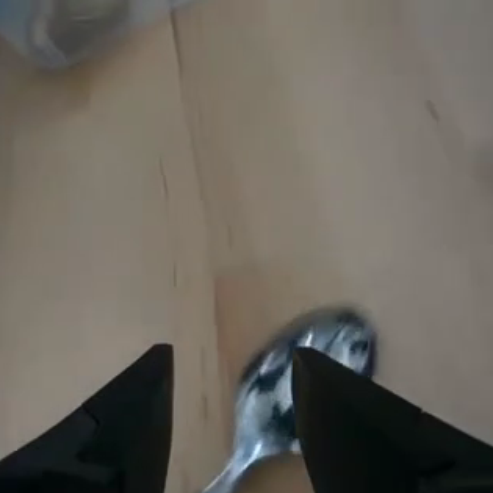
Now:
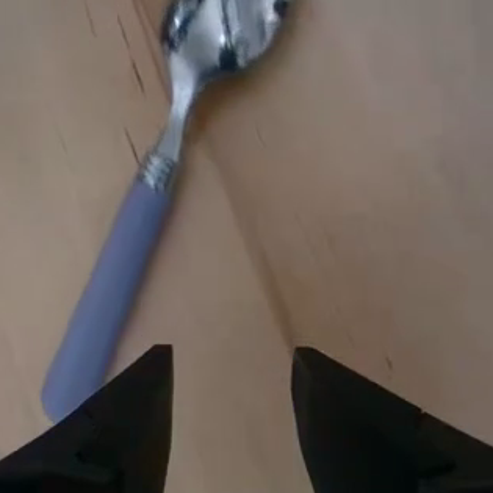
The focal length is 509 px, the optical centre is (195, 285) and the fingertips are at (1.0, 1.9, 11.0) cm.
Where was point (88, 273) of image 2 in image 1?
out of view
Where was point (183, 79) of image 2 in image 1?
[248, 447]
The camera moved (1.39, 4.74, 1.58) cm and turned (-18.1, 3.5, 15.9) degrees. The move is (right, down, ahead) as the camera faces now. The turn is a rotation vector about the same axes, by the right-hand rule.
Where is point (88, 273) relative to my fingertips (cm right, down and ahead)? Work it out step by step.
In image 1: out of view, so can't triangulate
Depth by eye ~ 16.1 cm
Right of the camera = (x - centre x) * depth / focal length = (88 - 195) * 16.1 / 509 = -3.4 cm
Down from the camera = (y - centre y) * depth / focal length = (273 - 285) * 16.1 / 509 = -0.4 cm
From the fingertips = (right, down, depth) - fingertips = (-3.4, -0.4, 16.1) - (1.0, 1.9, 11.0) = (-4.4, -2.3, 5.1) cm
Would the fingertips close on that exact spot? no
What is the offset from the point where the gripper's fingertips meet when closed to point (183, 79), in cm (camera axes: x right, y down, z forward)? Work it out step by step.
In image 1: (248, 447)
Lens distortion: small
Without the rotation = (248, 447) rotated by (18.1, -3.5, -15.9) degrees = (234, 267)
Disparity in y = 267 - 79 = 188 px
Pixels from centre = 267 - 285 = -18 px
Depth = (focal length * move down - pixels from centre * move ahead) / disparity = (509 * 4.74 - (-18) * 1.58) / 188 = (2412.66 - (-28.44)) / 188 = 2441.1 / 188 = 13.0 cm
Right of the camera = (x - centre x) * depth / focal length = (183 - 195) * 13.0 / 509 = -0.3 cm
Down from the camera = (y - centre y) * depth / focal length = (79 - 285) * 13.0 / 509 = -5.3 cm
From the fingertips = (right, down, depth) - fingertips = (-0.3, -5.3, 13.0) - (1.0, 1.9, 11.0) = (-1.3, -7.2, 2.0) cm
Would the fingertips close on that exact spot? no
